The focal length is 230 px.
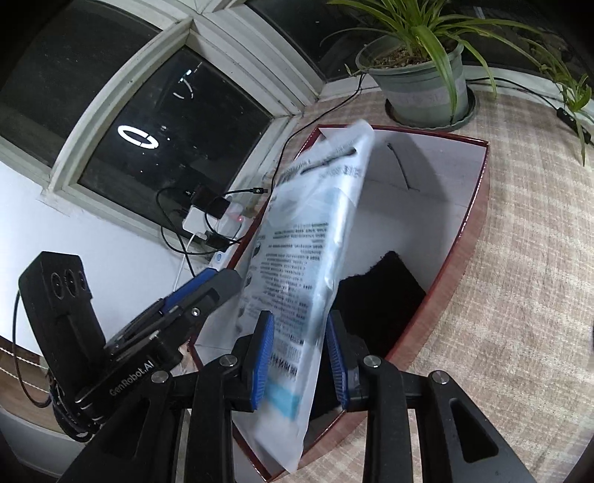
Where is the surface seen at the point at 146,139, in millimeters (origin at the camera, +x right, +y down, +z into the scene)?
(-283, -221, 320)

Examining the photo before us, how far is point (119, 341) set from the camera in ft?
0.429

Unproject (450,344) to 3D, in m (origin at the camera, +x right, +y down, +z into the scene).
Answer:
(0.139, 0.078, 0.164)

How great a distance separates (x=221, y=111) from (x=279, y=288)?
45.6 centimetres

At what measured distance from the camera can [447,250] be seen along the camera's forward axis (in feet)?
0.637

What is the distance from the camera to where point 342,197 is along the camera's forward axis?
0.427 feet

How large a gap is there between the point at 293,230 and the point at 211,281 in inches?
2.41

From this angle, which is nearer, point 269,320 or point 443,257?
point 269,320

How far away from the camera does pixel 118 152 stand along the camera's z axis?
0.289 metres

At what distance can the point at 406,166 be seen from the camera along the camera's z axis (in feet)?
0.671

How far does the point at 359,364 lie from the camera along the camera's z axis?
0.251 feet

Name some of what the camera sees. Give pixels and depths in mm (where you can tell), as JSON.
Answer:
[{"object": "red-rimmed white box", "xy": [479, 208]}, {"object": "pack", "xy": [312, 238], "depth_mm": 134}, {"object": "black soft cloth", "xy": [379, 294], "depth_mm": 215}]

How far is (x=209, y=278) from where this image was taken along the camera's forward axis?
0.139 meters

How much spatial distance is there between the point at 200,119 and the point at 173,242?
0.258 m

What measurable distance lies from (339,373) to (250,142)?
0.526m

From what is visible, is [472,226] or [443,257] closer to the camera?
[472,226]

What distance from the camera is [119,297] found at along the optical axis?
1.011 feet

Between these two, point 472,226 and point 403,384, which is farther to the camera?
point 472,226
